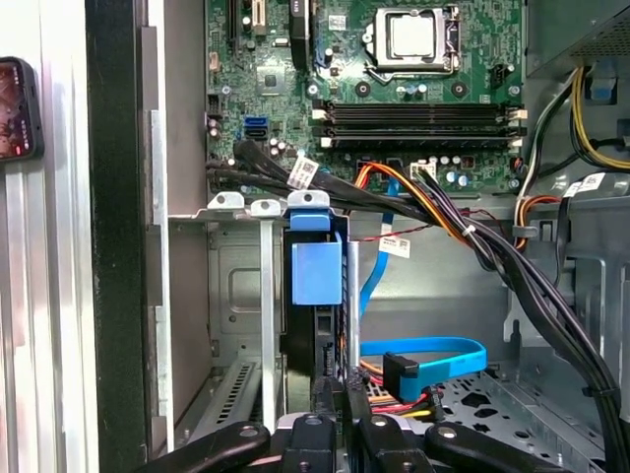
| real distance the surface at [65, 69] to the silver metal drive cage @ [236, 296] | 22.9 cm. |
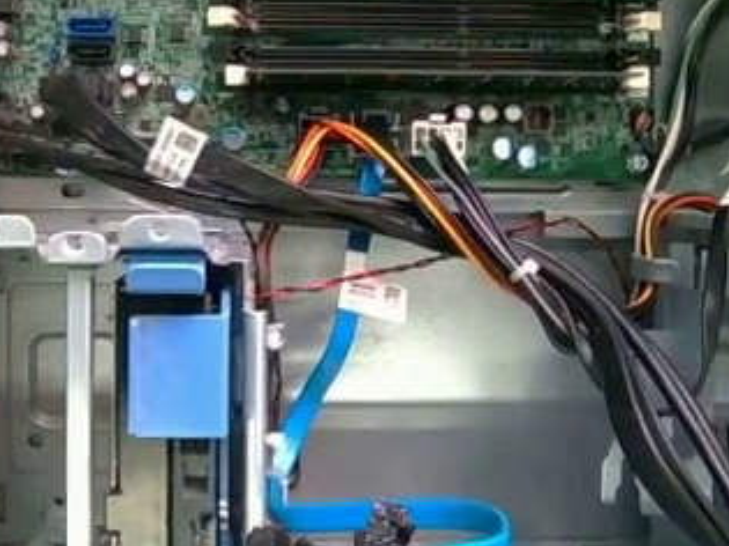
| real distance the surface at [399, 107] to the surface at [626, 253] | 10.4 cm. |
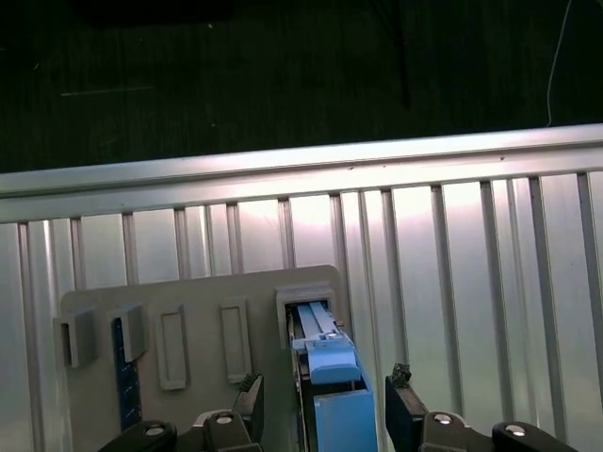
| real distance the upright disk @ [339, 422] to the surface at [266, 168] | 19.7 cm. |
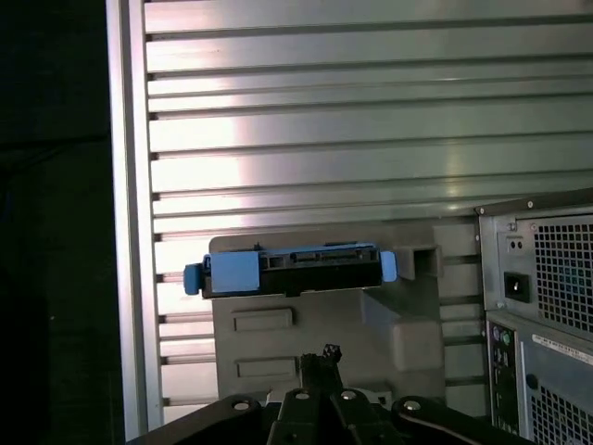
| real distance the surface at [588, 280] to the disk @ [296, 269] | 20.0 cm. |
